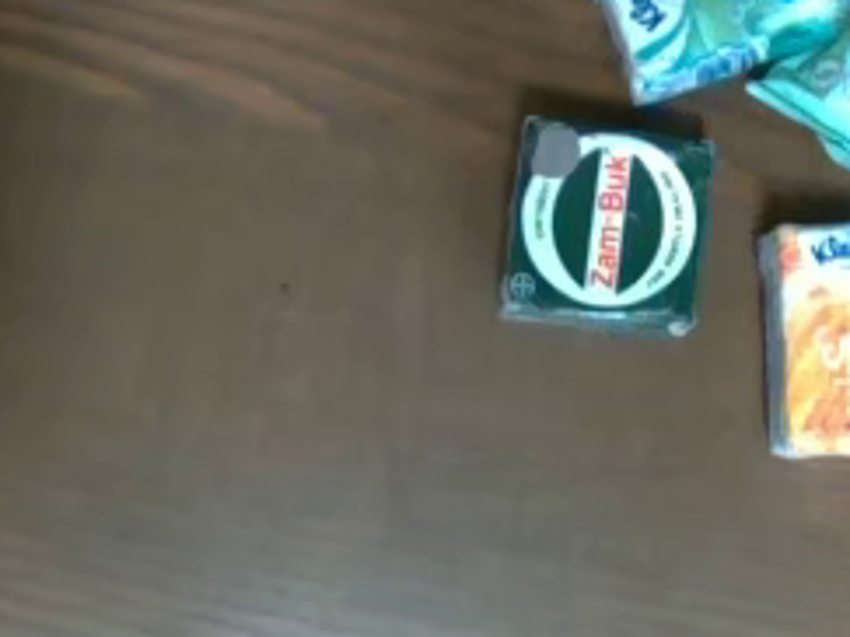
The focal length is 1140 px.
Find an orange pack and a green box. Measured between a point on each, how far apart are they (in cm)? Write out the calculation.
Orange pack: pixel (848, 316), depth ≈ 35.6 cm
Green box: pixel (610, 194), depth ≈ 36.2 cm
Difference in the image plane ≈ 8.4 cm
Depth difference = 36.2 - 35.6 = 0.6 cm
Straight-line distance = √(difference in the image plane² + depth difference²) = √(8.4² + 0.6²) = 8.4 cm
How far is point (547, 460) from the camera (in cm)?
37.9
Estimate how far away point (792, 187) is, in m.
0.392
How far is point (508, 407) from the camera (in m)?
0.378
